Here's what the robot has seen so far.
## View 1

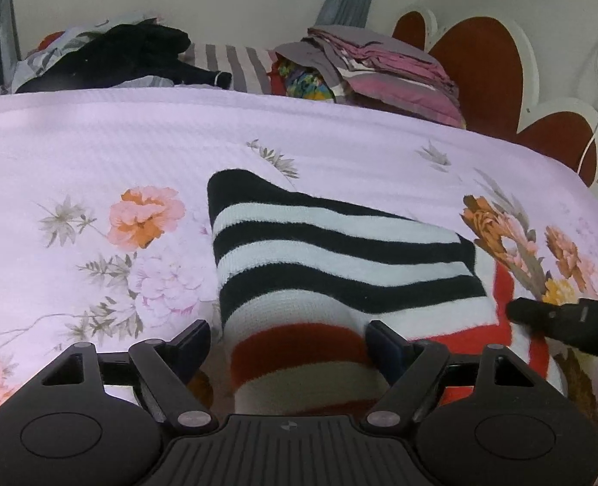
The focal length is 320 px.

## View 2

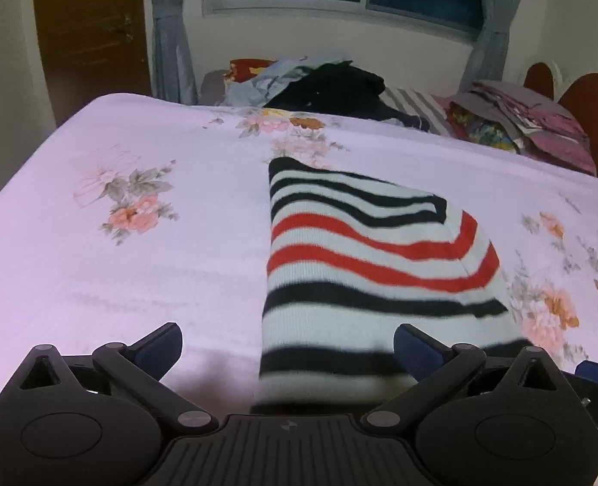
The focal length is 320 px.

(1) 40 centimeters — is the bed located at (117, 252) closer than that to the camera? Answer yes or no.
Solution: yes
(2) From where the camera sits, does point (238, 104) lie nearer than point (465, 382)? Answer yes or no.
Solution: no
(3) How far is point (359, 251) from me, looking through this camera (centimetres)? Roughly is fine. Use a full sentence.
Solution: In this image, the depth of point (359, 251) is roughly 25 centimeters.
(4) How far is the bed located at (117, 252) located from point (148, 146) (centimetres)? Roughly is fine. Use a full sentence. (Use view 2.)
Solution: The estimated distance from point (148, 146) to the bed located at (117, 252) is 20 centimeters.
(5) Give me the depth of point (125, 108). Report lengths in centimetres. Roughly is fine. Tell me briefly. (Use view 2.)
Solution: Measured from the camera, point (125, 108) is 47 centimeters away.
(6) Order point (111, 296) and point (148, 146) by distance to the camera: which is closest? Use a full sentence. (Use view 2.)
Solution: Between point (111, 296) and point (148, 146), the one more in the foreground is point (111, 296).
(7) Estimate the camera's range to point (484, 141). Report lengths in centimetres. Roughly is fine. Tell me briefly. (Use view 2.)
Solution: From the lens, point (484, 141) is about 113 centimeters away.
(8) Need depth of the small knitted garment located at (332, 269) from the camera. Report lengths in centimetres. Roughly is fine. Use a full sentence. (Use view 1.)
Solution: The estimated depth of the small knitted garment located at (332, 269) from the camera is 16 centimeters.
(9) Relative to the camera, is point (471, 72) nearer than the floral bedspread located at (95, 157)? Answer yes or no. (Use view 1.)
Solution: no
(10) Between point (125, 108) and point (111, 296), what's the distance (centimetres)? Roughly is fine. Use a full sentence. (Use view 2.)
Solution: In the real scene, point (125, 108) and point (111, 296) are separated by 38 centimeters, point to point.
